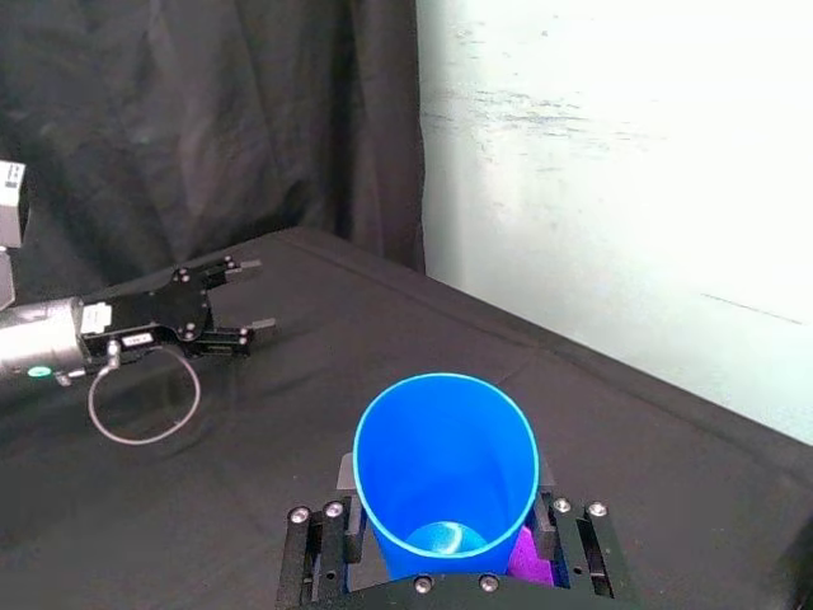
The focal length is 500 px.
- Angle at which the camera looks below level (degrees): 29
